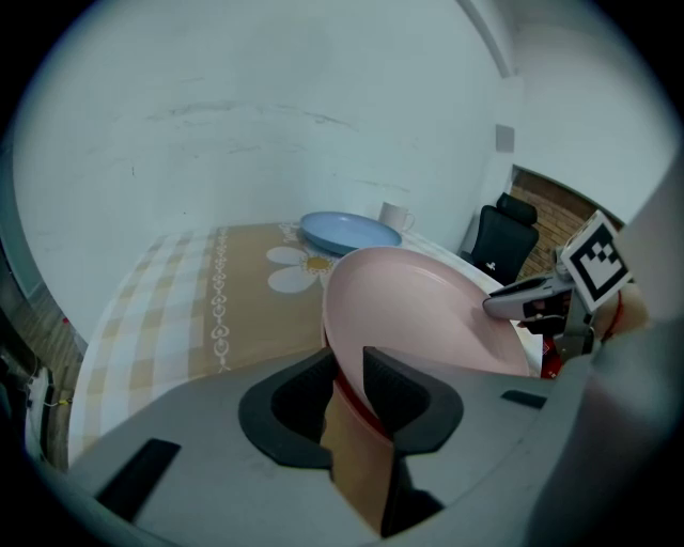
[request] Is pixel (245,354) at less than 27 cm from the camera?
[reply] yes
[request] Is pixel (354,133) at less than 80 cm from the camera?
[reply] yes
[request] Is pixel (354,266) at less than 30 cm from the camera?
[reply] yes
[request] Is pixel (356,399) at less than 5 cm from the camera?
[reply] no
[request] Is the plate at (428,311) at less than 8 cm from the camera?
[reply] no
